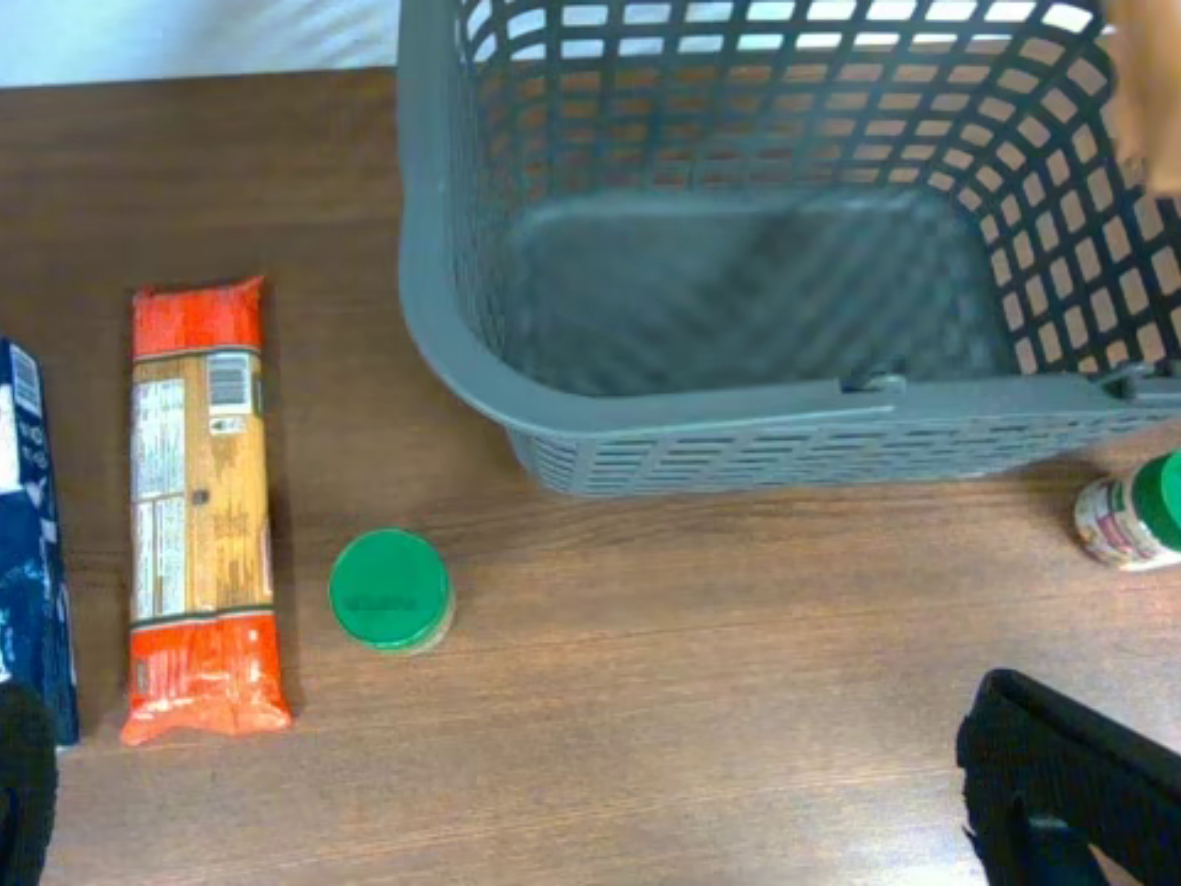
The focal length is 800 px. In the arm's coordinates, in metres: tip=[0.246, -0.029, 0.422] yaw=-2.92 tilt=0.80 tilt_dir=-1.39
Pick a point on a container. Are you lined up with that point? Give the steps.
Container: pixel (394, 604)
Spot straight below the gripper: (519, 730)
Error right in the image ≈ -0.072 m
Error up in the image ≈ 0.066 m
Image right, in the arm's axes = (cos(yaw), sin(yaw)) = (cos(-2.92), sin(-2.92)) = (-0.976, -0.220)
Image up, in the arm's axes = (-sin(yaw), cos(yaw)) = (0.220, -0.976)
Move = error right × image right + error up × image up = -0.072 × (-0.976, -0.220) + 0.066 × (0.220, -0.976) = (0.085, -0.049) m
Target = tip + move = (0.246, -0.029) + (0.085, -0.049) = (0.331, -0.078) m
Length of the move = √(0.085² + (-0.049)²) = 0.098 m
Lined up (within 0.02 m)? 0.098 ≥ 0.02, so no
